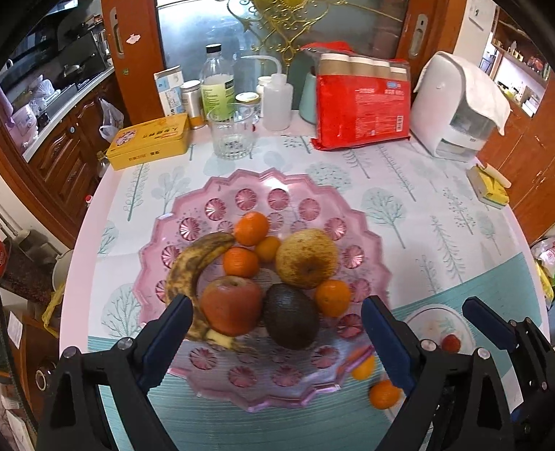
Operator: Ranking the point at (107,348) and the point at (155,354) by distance from the camera, which comes out farther?
Robot: The point at (107,348).
Operator: quick q: the point at (318,252) under 100 millimetres from the cam? (yes/no)
Robot: No.
Operator: From where this photo was taken, how far away is the point at (407,211) in millimeters?
Robot: 368 millimetres.
Operator: Report the depth value at the point at (349,294). Report lengths in millimeters.
Robot: 220 millimetres.
Operator: Please tell me whether the point at (411,172) or the point at (181,209) is farther from the camera.
Robot: The point at (411,172).
